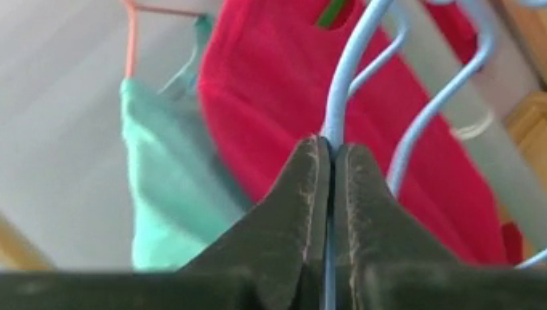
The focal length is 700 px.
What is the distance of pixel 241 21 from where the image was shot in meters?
0.505

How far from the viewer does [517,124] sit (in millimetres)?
875

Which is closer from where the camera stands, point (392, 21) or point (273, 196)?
point (273, 196)

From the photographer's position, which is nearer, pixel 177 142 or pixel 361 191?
pixel 361 191

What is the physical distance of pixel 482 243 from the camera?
67.0 cm

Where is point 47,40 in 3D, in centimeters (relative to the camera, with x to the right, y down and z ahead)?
(-21.5, -11.1, 68.0)

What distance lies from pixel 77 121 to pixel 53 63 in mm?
62

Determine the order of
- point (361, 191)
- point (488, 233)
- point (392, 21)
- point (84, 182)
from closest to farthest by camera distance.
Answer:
point (361, 191) → point (392, 21) → point (488, 233) → point (84, 182)

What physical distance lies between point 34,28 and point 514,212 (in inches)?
19.61

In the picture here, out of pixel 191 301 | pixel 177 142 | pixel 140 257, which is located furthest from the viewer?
pixel 177 142

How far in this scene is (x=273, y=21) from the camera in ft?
1.729

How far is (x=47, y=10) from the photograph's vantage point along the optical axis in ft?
2.206

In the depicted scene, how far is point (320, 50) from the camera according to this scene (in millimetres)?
567

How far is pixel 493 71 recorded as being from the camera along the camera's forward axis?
855 mm

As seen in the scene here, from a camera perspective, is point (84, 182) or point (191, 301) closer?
point (191, 301)

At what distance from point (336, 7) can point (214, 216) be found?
0.278m

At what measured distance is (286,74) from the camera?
20.62 inches

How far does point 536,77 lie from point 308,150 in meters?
0.827

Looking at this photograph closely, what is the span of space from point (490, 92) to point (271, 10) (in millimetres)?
435

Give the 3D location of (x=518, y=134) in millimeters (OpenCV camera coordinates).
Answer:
(319, -27, 877)

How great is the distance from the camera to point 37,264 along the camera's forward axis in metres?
0.568

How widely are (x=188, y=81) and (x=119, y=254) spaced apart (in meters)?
0.278

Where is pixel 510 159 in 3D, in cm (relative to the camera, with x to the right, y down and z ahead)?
(11.7, 0.2, 33.3)
